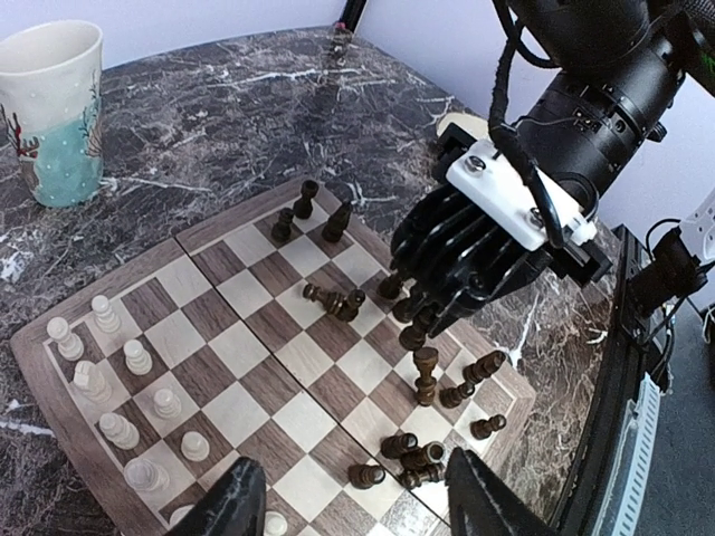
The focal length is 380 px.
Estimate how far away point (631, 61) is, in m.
0.119
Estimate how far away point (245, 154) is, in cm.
37.4
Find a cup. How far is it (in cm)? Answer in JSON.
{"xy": [50, 101], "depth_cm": 18.5}
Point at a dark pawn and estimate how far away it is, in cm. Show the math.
Location: (308, 189)
Opposite edges: (299, 218), (311, 179)
Size in the image = sqrt((311 - 299)^2 + (218 - 179)^2) = 41 px
True size ≈ 3.3 cm
Depth = focal length * true size / size in the image = 380 * 3.3 / 41 = 30.6 cm
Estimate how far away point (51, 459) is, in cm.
16.9
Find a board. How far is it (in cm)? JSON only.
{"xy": [288, 388], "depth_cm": 23.0}
